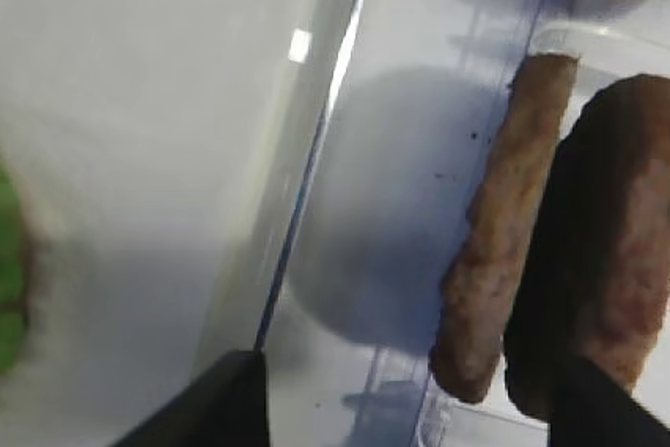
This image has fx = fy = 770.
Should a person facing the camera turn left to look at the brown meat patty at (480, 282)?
yes

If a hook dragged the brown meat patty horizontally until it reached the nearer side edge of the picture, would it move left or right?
right

